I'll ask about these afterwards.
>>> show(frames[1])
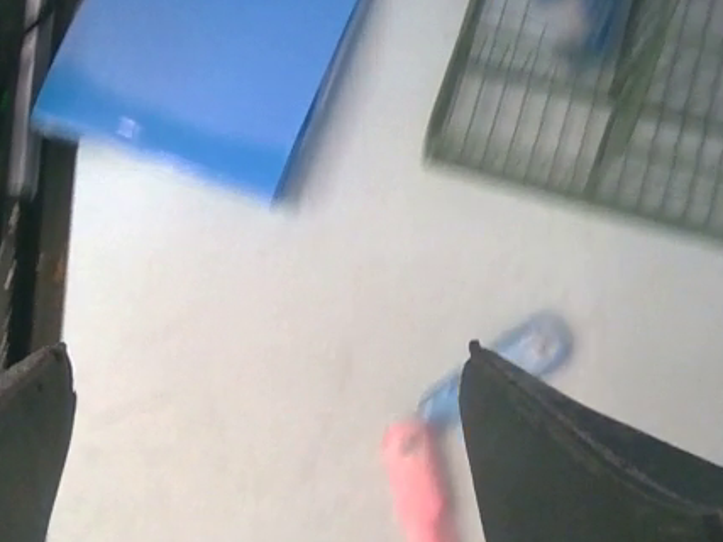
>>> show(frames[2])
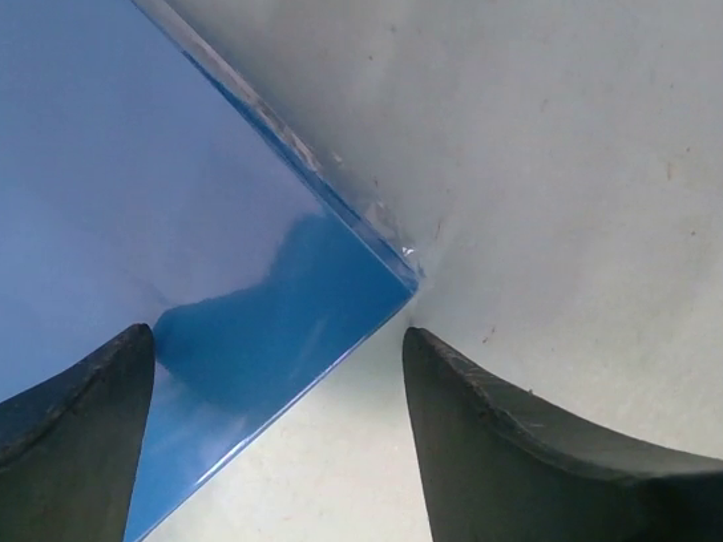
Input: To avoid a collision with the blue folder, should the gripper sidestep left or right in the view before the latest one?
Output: Right
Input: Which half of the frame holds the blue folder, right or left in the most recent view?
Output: Left
